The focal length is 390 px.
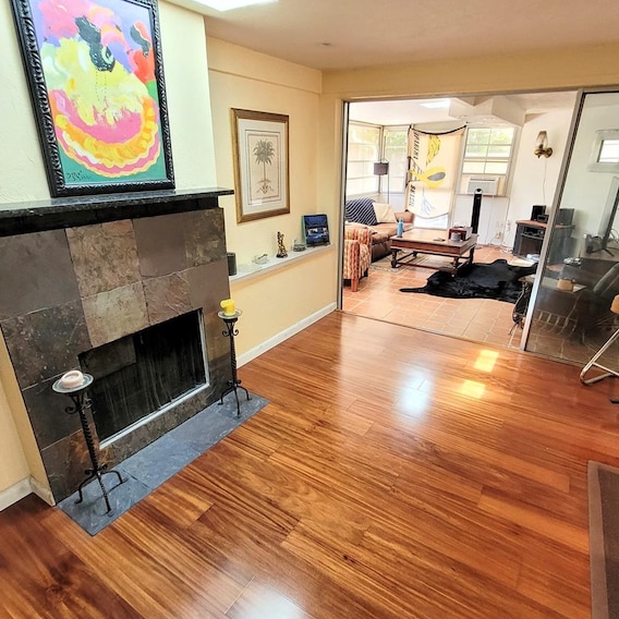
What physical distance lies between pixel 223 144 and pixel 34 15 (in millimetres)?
1357

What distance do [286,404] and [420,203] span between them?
23.2 ft

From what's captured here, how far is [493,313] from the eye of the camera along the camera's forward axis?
4.40 meters

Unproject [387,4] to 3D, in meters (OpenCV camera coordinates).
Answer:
(0.39, -1.50, 1.89)

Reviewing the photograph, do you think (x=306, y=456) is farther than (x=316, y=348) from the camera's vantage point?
No

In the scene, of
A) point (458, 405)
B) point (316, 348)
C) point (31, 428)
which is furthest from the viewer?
point (316, 348)

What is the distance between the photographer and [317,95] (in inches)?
144

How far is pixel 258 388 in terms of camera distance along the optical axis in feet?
9.60

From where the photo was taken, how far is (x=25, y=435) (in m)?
1.89

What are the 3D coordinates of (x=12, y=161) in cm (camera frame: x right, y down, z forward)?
(-121, -60, 162)

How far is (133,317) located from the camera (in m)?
2.12

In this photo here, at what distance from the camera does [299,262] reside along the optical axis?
367cm

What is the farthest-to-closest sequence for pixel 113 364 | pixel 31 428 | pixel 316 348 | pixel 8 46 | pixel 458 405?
pixel 316 348 > pixel 458 405 > pixel 113 364 > pixel 31 428 > pixel 8 46

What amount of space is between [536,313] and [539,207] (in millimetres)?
4021

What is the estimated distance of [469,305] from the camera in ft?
15.2

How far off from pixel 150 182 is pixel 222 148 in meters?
0.91

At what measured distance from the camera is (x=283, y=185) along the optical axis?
3460mm

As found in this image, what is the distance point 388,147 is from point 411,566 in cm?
879

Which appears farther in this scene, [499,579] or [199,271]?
[199,271]

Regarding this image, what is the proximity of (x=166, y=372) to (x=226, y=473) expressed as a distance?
2.45 feet

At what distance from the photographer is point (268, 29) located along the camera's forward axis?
2.35 metres

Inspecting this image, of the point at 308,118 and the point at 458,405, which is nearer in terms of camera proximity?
the point at 458,405

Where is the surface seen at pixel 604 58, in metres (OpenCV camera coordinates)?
(1.97, -1.68, 2.51)
